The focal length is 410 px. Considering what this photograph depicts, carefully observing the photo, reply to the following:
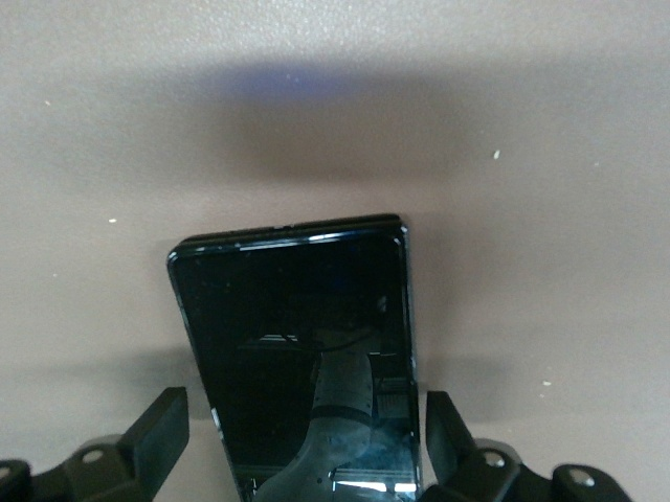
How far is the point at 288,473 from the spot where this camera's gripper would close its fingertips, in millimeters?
28

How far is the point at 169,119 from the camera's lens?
0.357 ft

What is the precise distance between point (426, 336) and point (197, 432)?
0.10 m

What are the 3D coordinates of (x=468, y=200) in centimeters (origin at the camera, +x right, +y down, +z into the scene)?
(3.8, -1.5, 11.7)

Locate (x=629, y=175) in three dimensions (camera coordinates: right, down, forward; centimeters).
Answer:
(8.2, -2.2, 11.3)

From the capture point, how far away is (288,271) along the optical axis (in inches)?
4.71

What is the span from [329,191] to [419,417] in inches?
3.35

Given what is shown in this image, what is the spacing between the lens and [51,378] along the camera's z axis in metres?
0.15

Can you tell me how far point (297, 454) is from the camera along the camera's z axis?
14.6cm

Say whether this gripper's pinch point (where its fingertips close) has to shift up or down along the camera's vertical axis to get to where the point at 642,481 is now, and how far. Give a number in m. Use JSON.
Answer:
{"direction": "down", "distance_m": 0.034}

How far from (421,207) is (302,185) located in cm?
3.5

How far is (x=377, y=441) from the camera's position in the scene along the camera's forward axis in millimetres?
142

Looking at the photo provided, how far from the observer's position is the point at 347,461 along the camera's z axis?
0.14 meters

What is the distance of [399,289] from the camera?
0.395ft

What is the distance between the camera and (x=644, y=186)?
0.376 feet

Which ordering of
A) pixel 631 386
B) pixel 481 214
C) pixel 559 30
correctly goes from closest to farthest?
pixel 559 30 < pixel 481 214 < pixel 631 386

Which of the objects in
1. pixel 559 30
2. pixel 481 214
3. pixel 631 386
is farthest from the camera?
pixel 631 386

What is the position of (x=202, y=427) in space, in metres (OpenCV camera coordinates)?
(-0.052, 0.067, 0.155)

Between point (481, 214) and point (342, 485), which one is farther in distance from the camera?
point (342, 485)

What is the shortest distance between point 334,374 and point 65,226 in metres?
0.10

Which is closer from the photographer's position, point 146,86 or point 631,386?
point 146,86

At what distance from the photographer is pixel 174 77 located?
0.343 ft

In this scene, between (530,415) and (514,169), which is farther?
(530,415)

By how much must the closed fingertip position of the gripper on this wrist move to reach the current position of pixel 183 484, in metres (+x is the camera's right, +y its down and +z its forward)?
(-0.054, 0.037, 0.004)

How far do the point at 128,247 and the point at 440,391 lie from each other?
114 mm

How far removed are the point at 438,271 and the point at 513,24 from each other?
6.9 centimetres

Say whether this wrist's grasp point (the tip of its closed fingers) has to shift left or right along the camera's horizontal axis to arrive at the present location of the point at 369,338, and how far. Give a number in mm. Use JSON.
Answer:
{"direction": "right", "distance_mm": 21}
